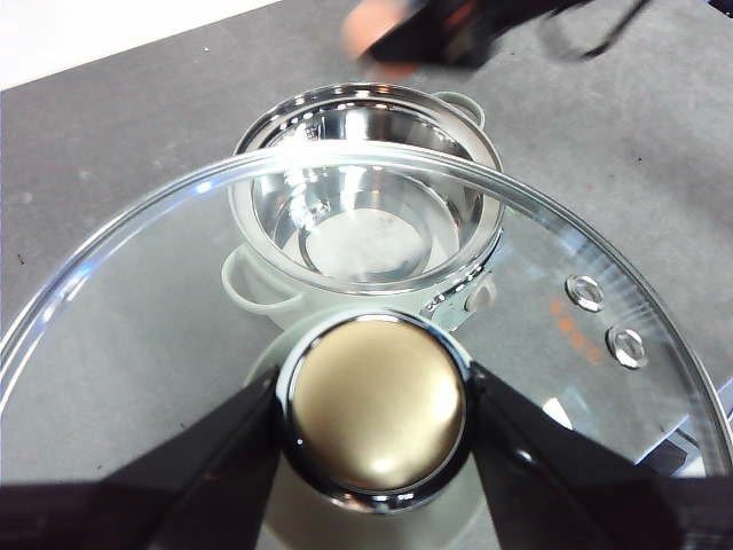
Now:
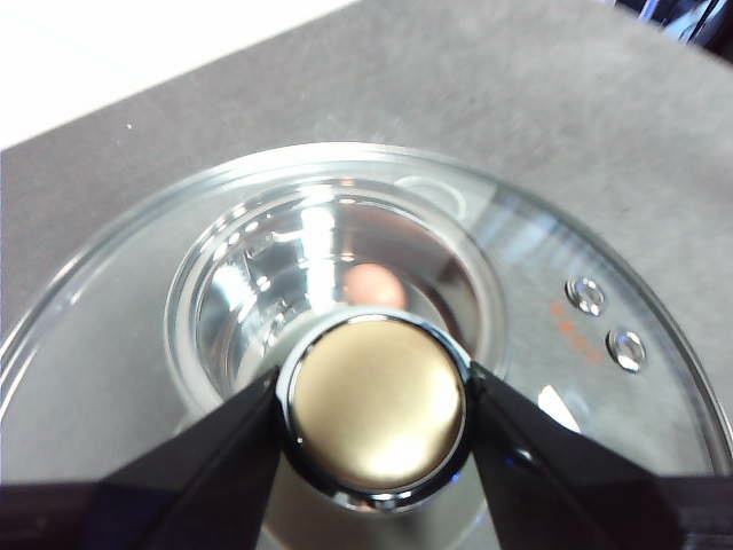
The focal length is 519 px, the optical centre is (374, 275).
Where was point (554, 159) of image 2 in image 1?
[582, 109]
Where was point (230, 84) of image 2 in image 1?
[296, 21]
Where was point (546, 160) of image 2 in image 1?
[574, 109]
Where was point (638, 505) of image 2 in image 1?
on the gripper
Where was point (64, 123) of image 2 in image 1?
[152, 42]
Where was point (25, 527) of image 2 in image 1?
on the gripper
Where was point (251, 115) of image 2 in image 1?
[311, 48]
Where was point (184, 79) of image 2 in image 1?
[257, 14]
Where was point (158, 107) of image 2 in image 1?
[232, 35]
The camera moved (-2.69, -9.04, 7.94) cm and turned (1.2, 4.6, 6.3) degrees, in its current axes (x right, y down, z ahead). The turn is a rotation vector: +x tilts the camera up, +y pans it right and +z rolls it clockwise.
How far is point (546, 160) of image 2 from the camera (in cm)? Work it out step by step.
Match in image 1: (574, 109)
Lens distortion: small
Corrected for the turn = (574, 109) rotated by (-1.2, -4.6, -6.3) degrees = (508, 107)
Parallax in y = 107 - 160 = -53 px
Pixels from centre = 107 - 275 = -168 px
Depth = (focal length · move down - pixels from centre · move ahead) / parallax = (519 · (-9.04) - (-168) · 7.94) / (-53) = (-4691.76 - (-1333.92)) / (-53) = -3357.84 / (-53) = 63.4 cm
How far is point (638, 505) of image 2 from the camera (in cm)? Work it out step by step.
Match in image 1: it moves with the camera, so can't triangulate
Depth ≈ 5.8 cm
